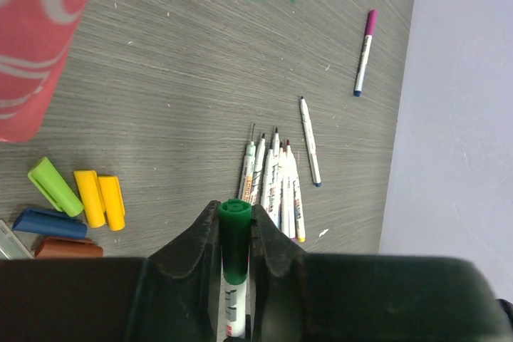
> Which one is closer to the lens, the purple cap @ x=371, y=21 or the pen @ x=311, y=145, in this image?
The pen.
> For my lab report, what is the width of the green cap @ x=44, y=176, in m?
0.015 meters.
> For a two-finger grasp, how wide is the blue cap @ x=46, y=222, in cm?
1.5 centimeters.
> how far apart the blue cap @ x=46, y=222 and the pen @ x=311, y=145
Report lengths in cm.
31.3 centimeters.
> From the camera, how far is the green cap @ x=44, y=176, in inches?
7.3 inches.
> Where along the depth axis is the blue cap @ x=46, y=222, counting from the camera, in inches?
7.4 inches.
